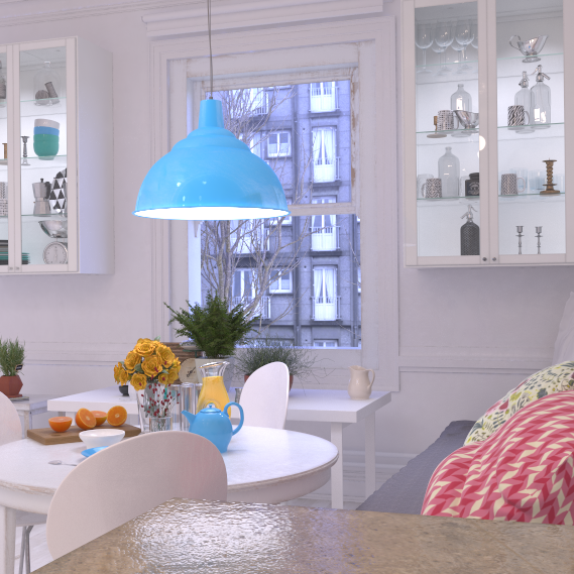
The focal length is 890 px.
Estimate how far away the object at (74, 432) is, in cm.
315.4
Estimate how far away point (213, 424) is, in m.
2.761
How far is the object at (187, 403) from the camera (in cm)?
307.3
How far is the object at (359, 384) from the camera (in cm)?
421.8
